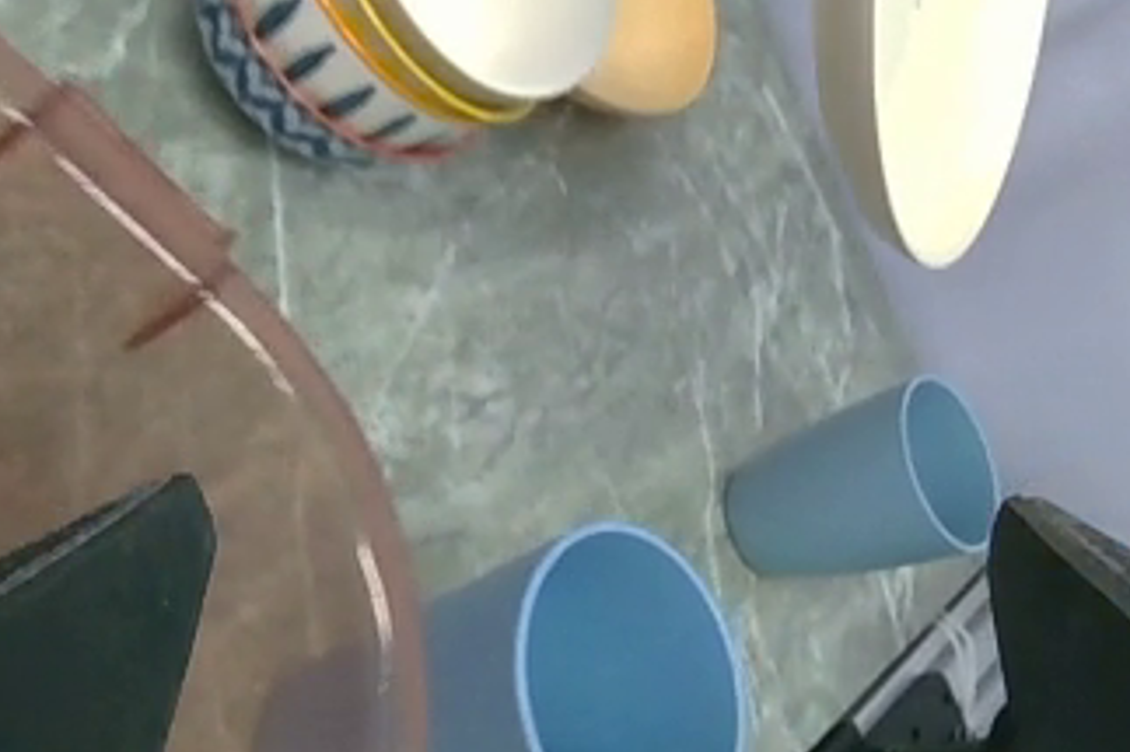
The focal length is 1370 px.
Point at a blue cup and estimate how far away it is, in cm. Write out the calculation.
Pixel: (879, 487)
Endpoints: (724, 507), (992, 457)
Size in pixels = √((992 − 724)² + (507 − 457)²) = 273 px
Actual size ≈ 12.2 cm
Distance from the camera = focal length × actual size ÷ size in pixels = 1370 × 12.2 ÷ 273 = 61.2 cm
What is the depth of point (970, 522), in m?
0.597
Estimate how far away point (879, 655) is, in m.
0.688
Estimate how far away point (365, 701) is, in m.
0.262
